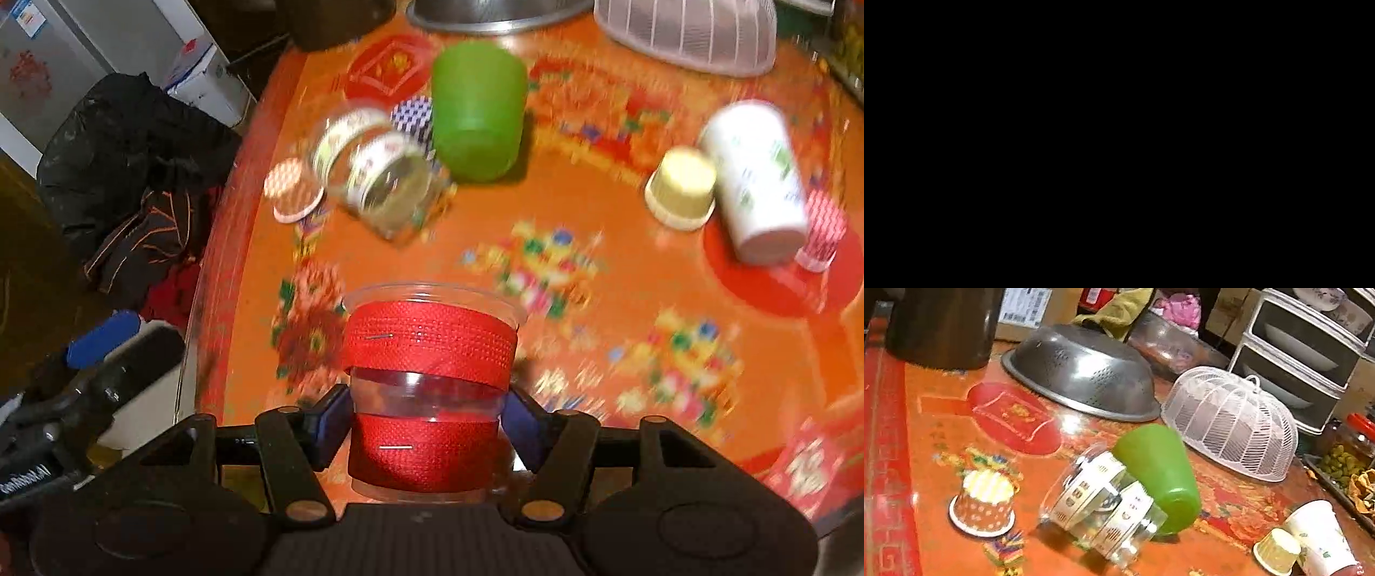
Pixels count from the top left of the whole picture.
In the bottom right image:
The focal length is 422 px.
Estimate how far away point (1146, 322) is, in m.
0.770
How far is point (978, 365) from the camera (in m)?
0.555
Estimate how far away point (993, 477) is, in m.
0.303
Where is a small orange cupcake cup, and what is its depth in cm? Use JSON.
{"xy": [984, 503], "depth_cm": 28.2}
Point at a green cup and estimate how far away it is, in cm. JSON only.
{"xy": [1158, 473], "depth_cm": 34.5}
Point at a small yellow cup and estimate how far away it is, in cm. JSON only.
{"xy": [1277, 551], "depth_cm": 37.1}
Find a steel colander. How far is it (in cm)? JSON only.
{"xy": [1085, 379], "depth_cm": 54.5}
